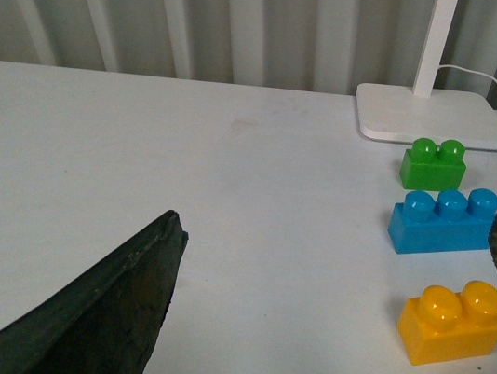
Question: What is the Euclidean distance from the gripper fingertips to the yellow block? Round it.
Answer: 0.18 m

